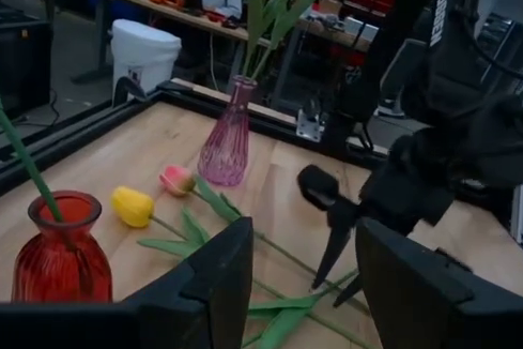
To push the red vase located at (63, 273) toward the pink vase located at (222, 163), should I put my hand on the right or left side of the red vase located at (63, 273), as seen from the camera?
left
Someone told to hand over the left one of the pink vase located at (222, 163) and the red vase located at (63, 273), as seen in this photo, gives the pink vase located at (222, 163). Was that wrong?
yes
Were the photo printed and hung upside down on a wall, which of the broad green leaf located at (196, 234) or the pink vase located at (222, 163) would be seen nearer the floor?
the pink vase
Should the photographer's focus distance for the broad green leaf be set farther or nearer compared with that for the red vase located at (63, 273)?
farther
